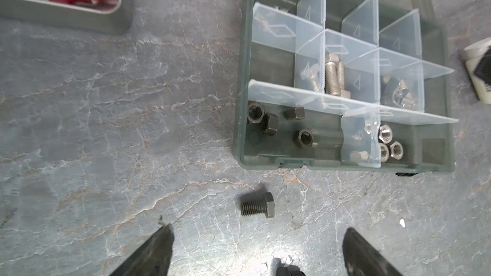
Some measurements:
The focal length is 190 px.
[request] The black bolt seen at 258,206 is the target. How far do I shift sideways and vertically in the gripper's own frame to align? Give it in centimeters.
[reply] Shift 0.2 cm to the right and 6.7 cm down.
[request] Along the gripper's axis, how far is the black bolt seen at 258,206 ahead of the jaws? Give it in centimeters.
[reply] The black bolt seen at 258,206: 7.6 cm.
